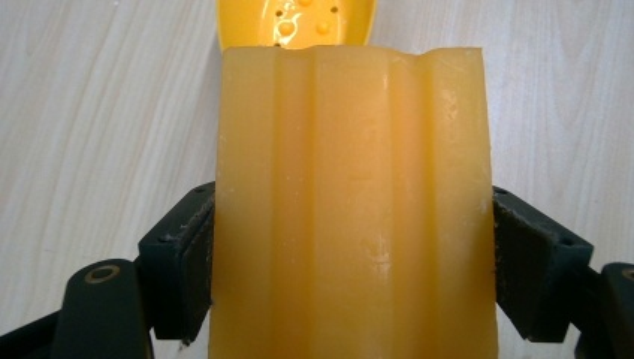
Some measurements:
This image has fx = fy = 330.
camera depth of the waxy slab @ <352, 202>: 7.6 centimetres
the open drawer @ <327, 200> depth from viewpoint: no open drawer in view
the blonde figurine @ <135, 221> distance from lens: blonde figurine not found
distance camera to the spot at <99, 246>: 20.0 centimetres
